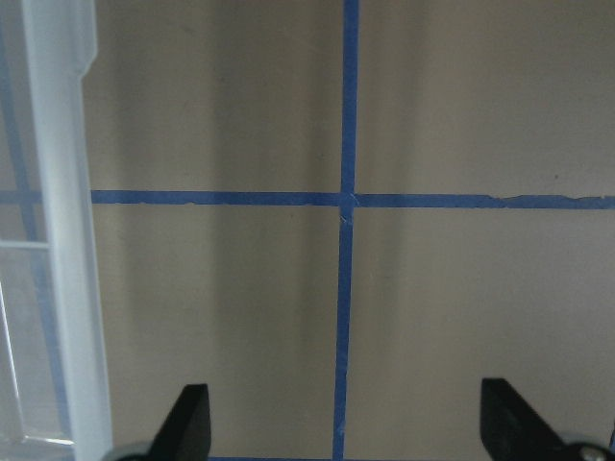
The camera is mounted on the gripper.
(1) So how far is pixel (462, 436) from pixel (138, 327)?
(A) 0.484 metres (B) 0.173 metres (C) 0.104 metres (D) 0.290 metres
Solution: (D) 0.290 metres
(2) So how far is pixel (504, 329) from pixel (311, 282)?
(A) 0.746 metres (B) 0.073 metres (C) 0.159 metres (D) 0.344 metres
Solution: (C) 0.159 metres
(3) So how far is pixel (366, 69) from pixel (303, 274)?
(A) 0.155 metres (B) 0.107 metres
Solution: (A) 0.155 metres
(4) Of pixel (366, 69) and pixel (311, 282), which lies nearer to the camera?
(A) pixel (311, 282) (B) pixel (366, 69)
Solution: (B) pixel (366, 69)
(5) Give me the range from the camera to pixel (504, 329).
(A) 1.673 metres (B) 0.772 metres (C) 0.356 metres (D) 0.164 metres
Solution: (C) 0.356 metres
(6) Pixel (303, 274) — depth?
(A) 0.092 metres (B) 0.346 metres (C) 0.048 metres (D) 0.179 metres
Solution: (B) 0.346 metres
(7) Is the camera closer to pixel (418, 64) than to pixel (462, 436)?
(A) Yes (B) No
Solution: (A) Yes
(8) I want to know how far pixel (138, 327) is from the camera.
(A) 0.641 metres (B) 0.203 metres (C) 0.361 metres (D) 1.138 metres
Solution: (C) 0.361 metres
